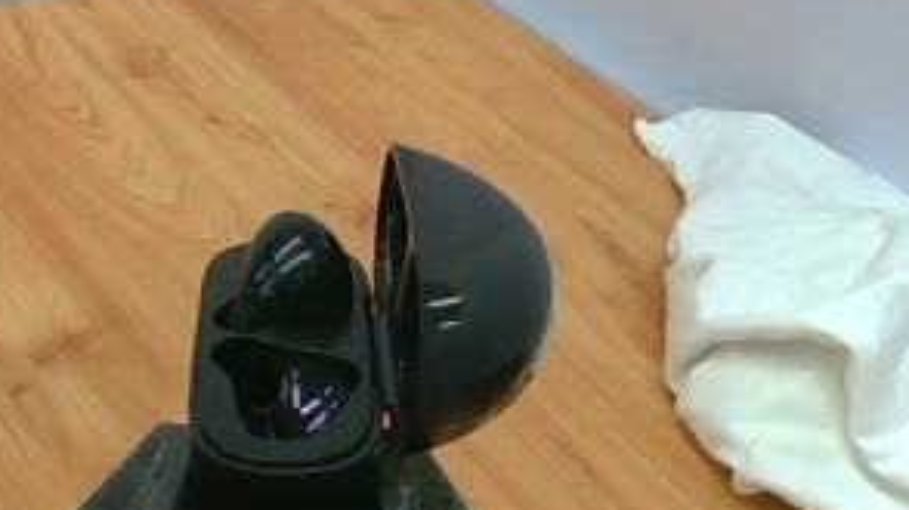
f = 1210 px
What depth does the camera see the small black plastic earbud located at (298, 285) at?
A. 25.7 cm
B. 13.7 cm
B.
The small black plastic earbud located at (298, 285) is how far from the white cloth located at (882, 372)?
A. 22.8 cm
B. 40.0 cm
C. 13.0 cm
D. 7.4 cm
B.
I'm curious how wide the small black plastic earbud located at (298, 285) is.
1.3 cm
What distance is the white cloth from the camera at?
A. 191.4 cm
B. 23.4 cm
C. 94.9 cm
D. 47.1 cm
D.
